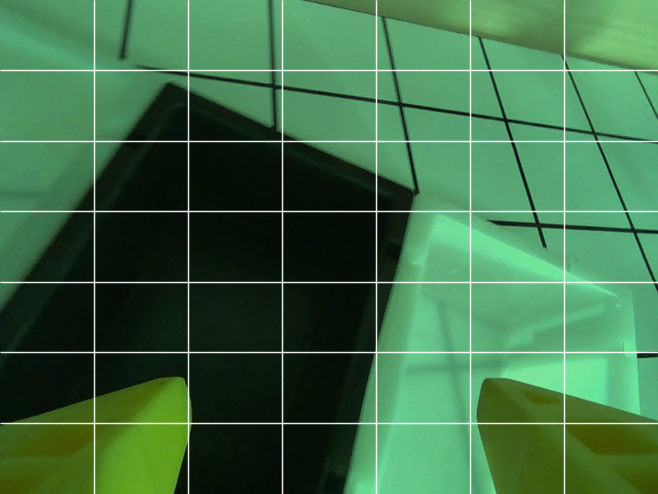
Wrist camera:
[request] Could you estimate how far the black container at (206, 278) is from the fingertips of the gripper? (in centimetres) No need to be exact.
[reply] 14
